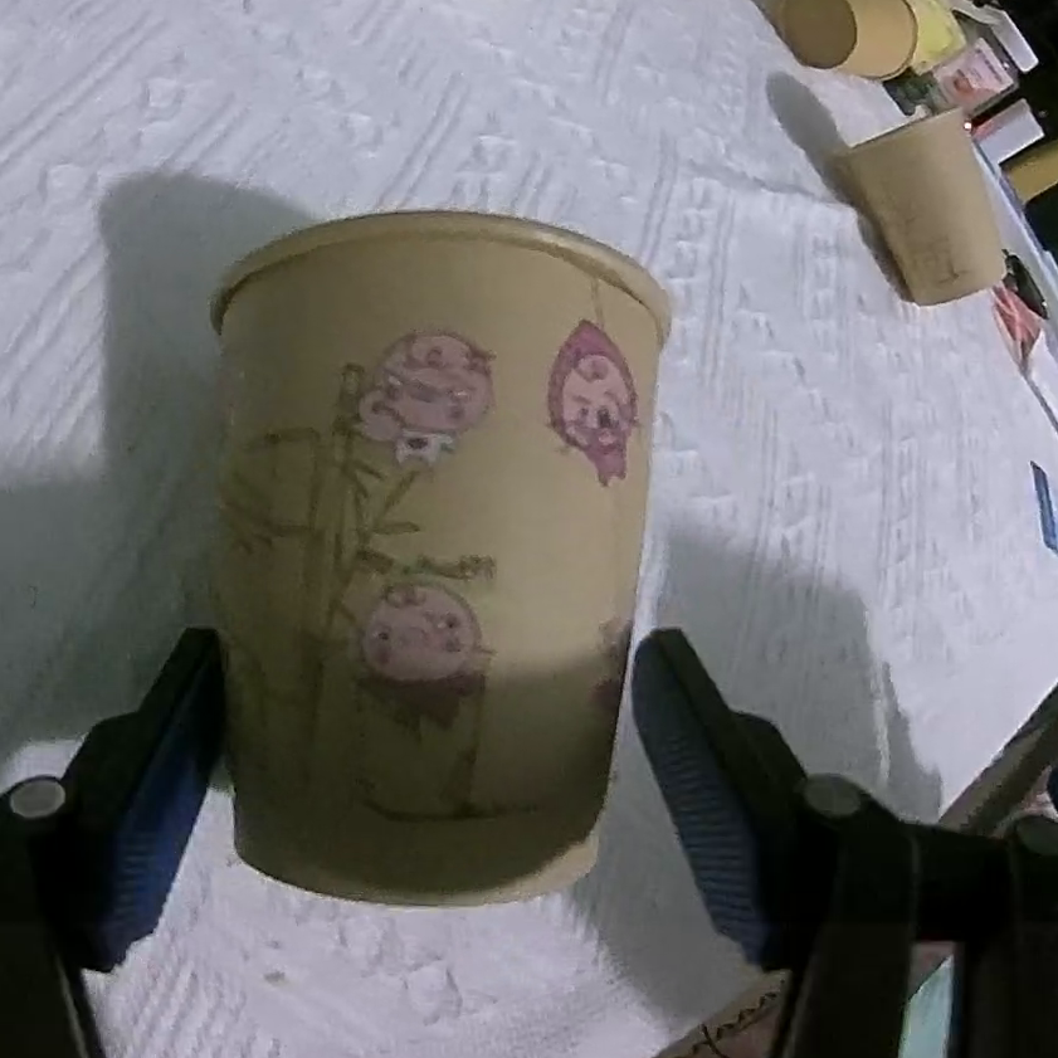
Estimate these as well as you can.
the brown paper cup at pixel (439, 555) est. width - 0.06 metres
